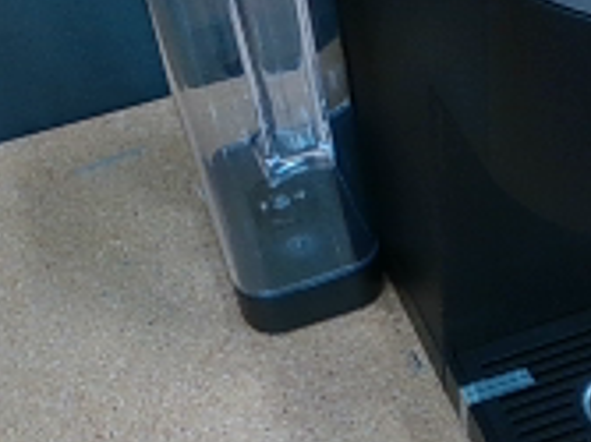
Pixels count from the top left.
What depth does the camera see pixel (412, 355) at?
In this image, the depth of pixel (412, 355) is roughly 53.2 centimeters.

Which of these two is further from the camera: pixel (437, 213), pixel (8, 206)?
Of pixel (437, 213) and pixel (8, 206), the more distant from the viewpoint is pixel (8, 206).

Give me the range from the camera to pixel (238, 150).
Seen from the camera, pixel (238, 150) lies at a depth of 46.1 centimeters.

